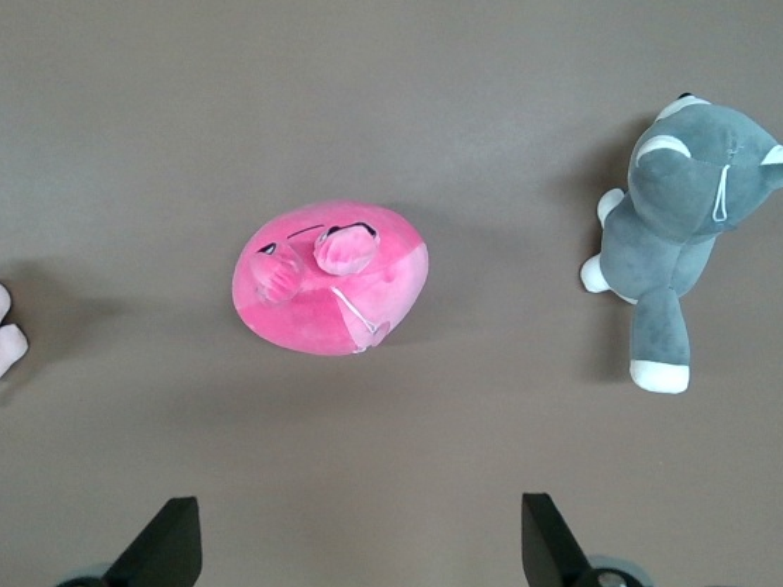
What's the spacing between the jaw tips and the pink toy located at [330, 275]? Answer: Roughly 304 millimetres.
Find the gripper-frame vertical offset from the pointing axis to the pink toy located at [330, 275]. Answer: 52 millimetres up.
